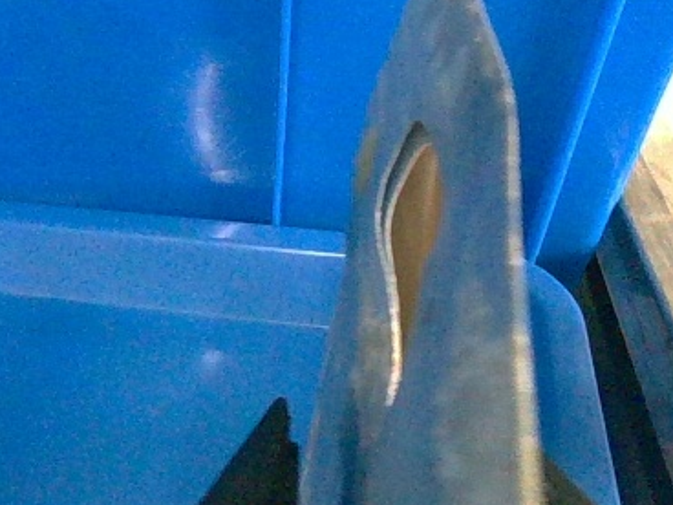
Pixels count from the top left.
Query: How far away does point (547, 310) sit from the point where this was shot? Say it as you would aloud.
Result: twenty-five centimetres
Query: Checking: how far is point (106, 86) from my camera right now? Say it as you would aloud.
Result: twenty-five centimetres
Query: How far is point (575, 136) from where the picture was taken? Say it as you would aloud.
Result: twenty-four centimetres
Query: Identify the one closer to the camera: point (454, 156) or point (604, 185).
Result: point (454, 156)
